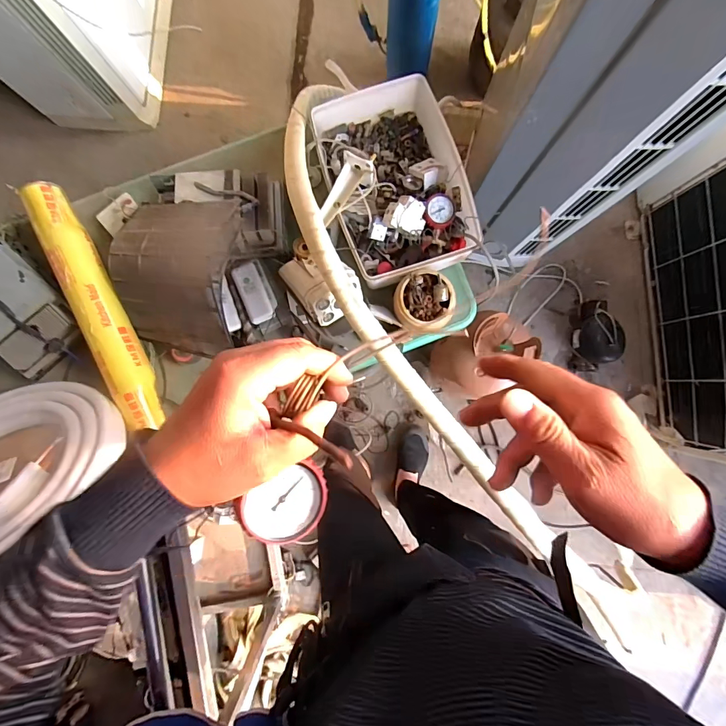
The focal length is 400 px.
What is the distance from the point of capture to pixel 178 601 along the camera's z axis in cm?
67.5

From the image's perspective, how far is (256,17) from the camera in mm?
1500

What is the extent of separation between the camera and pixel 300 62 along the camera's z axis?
1.486 metres

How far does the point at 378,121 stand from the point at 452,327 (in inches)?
19.58

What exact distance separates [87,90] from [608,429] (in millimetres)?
1812

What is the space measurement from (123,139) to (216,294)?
1264 millimetres

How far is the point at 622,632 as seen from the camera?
1.396m

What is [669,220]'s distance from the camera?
1248mm

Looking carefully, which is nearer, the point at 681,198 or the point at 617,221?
the point at 681,198

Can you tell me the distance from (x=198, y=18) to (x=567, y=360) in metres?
1.847

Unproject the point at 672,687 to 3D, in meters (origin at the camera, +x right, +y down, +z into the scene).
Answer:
(1.016, 1.064, 1.298)

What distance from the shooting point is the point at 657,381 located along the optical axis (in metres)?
1.364

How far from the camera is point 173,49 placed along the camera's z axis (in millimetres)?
1479

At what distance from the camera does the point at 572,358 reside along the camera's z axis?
1372mm

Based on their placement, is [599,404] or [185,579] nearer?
[599,404]

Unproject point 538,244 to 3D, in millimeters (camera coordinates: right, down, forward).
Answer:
(513, -346, 1155)

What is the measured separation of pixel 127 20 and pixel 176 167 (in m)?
0.814

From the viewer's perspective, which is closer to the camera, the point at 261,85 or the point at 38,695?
the point at 38,695

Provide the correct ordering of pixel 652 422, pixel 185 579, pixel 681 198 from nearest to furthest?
1. pixel 185 579
2. pixel 681 198
3. pixel 652 422

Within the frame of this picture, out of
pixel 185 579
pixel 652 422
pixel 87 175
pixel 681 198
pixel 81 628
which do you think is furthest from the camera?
pixel 87 175

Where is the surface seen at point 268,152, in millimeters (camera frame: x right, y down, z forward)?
(-224, -498, 938)

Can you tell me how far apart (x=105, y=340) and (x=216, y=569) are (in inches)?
30.94

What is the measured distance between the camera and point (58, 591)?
8.73 inches
